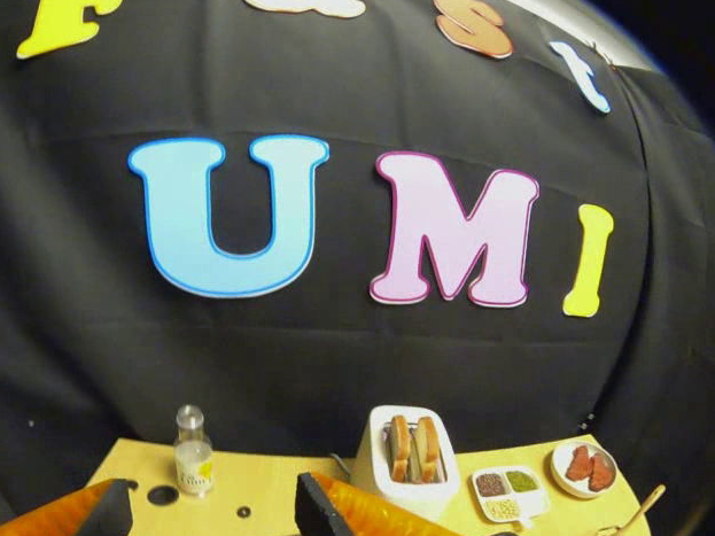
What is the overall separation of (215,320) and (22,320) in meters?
0.390

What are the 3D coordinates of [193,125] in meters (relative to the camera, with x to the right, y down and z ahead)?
(-0.251, -0.289, 0.546)

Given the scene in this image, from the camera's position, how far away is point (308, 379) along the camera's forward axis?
64.4 cm

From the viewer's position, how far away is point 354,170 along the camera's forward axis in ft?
2.058

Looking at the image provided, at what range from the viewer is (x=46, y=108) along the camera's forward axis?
0.451m

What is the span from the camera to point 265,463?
583 mm

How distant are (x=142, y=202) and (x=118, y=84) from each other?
0.275 metres

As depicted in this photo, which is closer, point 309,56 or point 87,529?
point 87,529

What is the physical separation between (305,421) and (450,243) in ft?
1.551

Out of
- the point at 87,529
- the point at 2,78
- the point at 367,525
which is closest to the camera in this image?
the point at 87,529

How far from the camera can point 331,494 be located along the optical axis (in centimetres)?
11.8

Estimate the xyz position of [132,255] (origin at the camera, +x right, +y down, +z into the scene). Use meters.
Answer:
(-0.378, -0.036, 0.544)

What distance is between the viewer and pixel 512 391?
0.772 m

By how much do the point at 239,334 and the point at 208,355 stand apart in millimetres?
72

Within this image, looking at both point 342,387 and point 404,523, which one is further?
point 342,387

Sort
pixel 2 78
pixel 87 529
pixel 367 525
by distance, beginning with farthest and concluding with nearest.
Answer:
1. pixel 2 78
2. pixel 367 525
3. pixel 87 529

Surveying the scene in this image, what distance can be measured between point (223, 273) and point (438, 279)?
39.2cm

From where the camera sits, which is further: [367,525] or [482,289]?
[482,289]

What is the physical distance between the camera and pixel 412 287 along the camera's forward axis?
676mm

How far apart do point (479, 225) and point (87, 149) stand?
28.90 inches

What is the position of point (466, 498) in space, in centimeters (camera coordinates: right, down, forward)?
(25.3, 44.5, 54.3)

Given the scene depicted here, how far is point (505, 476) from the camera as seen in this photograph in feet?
1.933

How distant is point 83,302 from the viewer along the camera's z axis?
1.654 feet
